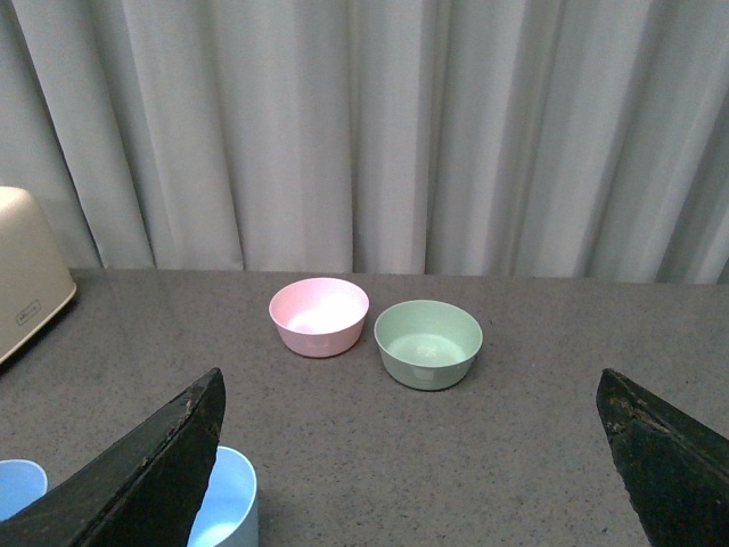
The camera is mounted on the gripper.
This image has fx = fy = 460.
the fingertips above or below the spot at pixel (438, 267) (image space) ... below
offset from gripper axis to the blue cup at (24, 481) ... left by 24.4 cm / down by 20.7 cm
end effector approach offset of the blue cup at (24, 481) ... 12.2 cm
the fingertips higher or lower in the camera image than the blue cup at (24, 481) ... higher
